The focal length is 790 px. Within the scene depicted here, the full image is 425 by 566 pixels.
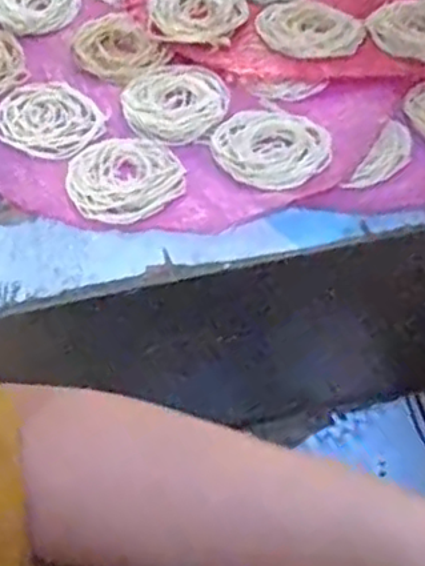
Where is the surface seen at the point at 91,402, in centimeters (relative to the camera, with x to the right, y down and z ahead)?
(-5.5, 5.4, 35.7)

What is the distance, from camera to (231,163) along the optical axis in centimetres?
53.3

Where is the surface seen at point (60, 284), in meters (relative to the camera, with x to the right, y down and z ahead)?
(-0.092, 0.001, 0.471)

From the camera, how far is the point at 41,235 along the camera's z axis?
49.4 cm

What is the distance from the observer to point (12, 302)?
46.0 centimetres

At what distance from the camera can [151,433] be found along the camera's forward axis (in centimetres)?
35.0

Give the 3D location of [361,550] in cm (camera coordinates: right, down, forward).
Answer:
(5.5, 10.1, 32.0)

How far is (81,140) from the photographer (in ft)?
1.77

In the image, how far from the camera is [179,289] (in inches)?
19.39

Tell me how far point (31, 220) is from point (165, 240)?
0.09 meters

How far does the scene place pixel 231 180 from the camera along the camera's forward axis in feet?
1.72

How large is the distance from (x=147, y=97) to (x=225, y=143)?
7.1 cm

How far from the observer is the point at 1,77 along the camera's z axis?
57.0 cm

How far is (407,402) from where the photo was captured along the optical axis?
70.7 centimetres
